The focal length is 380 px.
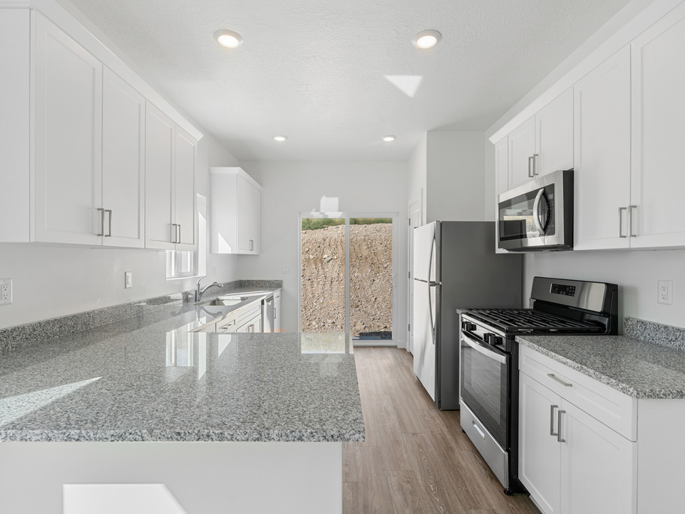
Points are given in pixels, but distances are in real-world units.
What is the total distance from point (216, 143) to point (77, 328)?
283 centimetres

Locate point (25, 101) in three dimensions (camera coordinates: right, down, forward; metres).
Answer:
(-1.08, -0.53, 1.28)

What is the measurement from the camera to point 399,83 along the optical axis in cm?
290

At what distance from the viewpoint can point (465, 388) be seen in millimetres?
2749

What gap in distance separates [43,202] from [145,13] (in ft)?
4.41

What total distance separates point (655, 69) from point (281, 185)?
4.34 meters

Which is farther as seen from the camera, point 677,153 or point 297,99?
point 297,99

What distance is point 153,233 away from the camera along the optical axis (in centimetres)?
209

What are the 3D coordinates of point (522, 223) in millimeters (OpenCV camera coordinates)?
(1142, -215, 2408)

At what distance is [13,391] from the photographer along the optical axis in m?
1.09

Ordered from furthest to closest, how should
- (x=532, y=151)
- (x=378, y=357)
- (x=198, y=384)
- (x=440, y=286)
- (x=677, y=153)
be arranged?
1. (x=378, y=357)
2. (x=440, y=286)
3. (x=532, y=151)
4. (x=677, y=153)
5. (x=198, y=384)

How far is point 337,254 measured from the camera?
537cm

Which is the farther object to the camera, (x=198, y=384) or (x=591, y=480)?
(x=591, y=480)

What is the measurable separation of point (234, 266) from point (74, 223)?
11.5ft

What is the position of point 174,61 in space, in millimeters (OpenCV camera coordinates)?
(-1141, -1324, 2561)

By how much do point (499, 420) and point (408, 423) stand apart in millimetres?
947

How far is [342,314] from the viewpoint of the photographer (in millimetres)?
5359

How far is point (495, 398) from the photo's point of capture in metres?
2.19

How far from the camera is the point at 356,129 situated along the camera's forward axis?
13.0 ft

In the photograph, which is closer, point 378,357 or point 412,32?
point 412,32

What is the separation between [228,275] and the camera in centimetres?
471

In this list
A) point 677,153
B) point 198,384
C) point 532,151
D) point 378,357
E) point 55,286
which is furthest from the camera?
point 378,357

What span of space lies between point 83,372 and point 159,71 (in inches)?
89.6
